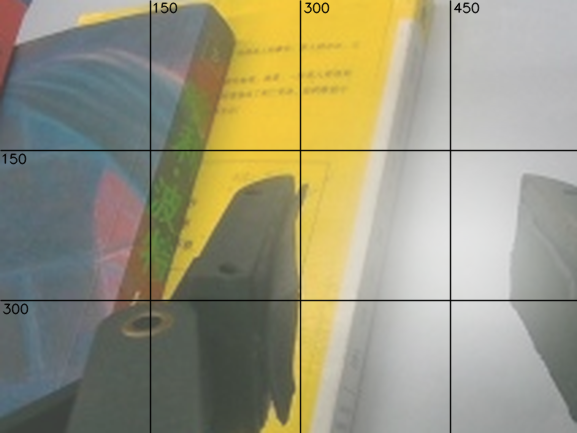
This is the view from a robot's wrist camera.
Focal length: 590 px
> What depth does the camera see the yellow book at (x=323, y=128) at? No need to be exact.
Around 0.16 metres.
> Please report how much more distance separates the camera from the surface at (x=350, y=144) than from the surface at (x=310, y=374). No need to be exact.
Around 0.02 metres, I think.
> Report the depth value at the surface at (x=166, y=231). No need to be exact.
I'd say 0.16 metres.
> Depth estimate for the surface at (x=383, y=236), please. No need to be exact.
Around 0.15 metres.
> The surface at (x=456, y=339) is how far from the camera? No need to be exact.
Depth: 0.14 metres.
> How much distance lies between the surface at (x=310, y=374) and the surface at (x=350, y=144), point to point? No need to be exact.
About 0.06 metres apart.
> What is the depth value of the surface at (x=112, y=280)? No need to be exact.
Maybe 0.15 metres.
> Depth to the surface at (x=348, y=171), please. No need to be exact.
Maybe 0.15 metres.
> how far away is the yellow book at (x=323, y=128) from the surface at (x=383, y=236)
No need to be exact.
approx 0.03 metres
